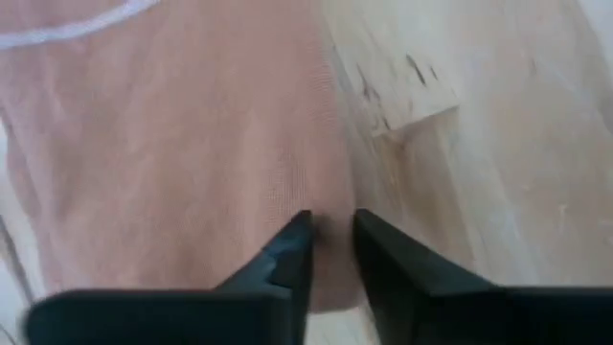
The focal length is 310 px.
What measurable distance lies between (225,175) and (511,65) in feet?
0.439

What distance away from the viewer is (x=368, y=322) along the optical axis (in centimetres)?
14.1

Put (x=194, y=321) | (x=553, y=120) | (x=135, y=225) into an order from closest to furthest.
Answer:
1. (x=194, y=321)
2. (x=553, y=120)
3. (x=135, y=225)

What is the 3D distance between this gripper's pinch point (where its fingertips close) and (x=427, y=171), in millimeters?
54

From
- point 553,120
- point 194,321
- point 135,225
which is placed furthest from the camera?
point 135,225

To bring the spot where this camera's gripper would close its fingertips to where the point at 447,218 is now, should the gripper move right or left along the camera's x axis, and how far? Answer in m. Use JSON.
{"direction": "right", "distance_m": 0.050}

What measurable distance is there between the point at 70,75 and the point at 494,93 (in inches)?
8.10

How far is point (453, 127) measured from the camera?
0.434 ft

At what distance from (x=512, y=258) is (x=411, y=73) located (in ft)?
0.292

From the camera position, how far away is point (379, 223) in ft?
0.295

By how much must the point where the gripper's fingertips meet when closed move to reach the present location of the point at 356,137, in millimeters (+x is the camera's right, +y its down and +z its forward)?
(11, -34, 28)

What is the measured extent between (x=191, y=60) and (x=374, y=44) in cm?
8.5

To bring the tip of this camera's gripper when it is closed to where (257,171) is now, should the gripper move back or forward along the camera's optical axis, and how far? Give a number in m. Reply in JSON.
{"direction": "forward", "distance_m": 0.037}

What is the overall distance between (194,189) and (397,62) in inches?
4.43

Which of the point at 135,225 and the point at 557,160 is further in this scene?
the point at 135,225

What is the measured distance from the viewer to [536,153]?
126 mm

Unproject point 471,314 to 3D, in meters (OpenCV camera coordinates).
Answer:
(0.024, 0.021, 0.044)

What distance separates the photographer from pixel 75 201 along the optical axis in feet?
0.557

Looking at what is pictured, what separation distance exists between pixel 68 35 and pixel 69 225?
0.332 feet

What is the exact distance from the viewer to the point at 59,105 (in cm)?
16.4

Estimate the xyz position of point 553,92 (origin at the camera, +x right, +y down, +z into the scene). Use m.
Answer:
(0.098, -0.032, 0.122)

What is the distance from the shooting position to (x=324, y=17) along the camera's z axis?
0.434 feet

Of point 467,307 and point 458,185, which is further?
point 458,185

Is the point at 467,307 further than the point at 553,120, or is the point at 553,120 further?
the point at 553,120

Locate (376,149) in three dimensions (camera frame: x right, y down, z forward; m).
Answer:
(0.031, -0.010, 0.137)

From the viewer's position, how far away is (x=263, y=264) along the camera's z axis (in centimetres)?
6.6

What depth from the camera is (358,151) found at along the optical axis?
0.138m
